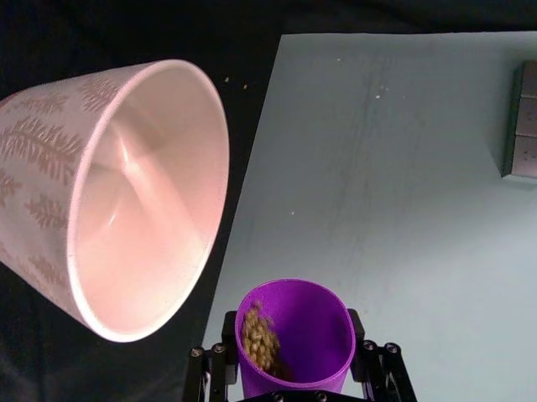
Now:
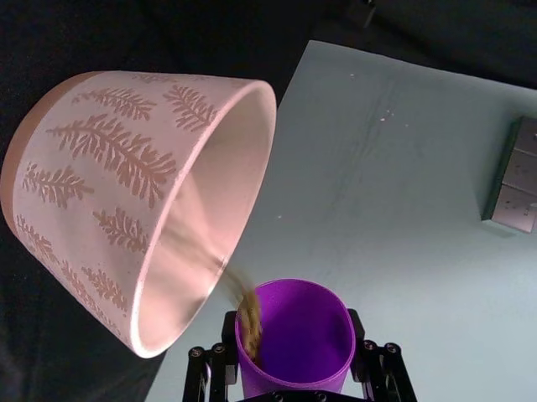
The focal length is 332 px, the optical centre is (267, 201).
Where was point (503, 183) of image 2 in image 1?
[517, 134]
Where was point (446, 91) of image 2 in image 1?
[439, 54]
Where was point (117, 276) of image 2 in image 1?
[52, 257]
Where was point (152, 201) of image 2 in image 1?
[65, 179]
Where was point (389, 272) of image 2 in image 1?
[414, 248]
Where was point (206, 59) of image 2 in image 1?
hidden
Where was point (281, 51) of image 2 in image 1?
[249, 47]
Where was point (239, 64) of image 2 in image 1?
[202, 64]
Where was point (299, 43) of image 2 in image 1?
[272, 38]
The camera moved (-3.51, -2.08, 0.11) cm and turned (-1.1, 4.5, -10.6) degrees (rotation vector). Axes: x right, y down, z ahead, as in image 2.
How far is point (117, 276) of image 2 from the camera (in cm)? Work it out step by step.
In image 1: (52, 257)
Lens distortion: small
Corrected for the turn = (52, 257) rotated by (1.1, -4.5, 10.6) degrees = (7, 208)
Parallax in x = 7 - 117 = -110 px
Pixels from centre = 7 - 267 = -260 px
Depth = (focal length × move right - pixels from centre × move ahead) / parallax = (332 × (-3.51) - (-260) × 0.11) / (-110) = (-1165.32 - (-28.6)) / (-110) = -1136.72 / (-110) = 10.3 cm
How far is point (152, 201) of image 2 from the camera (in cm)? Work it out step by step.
In image 1: (65, 179)
Lens distortion: small
Corrected for the turn = (65, 179) rotated by (1.1, -4.5, 10.6) degrees = (36, 130)
Parallax in x = 36 - 152 = -116 px
Pixels from centre = 36 - 267 = -231 px
Depth = (focal length × move right - pixels from centre × move ahead) / parallax = (332 × (-3.51) - (-231) × 0.11) / (-116) = (-1165.32 - (-25.41)) / (-116) = -1139.91 / (-116) = 9.8 cm
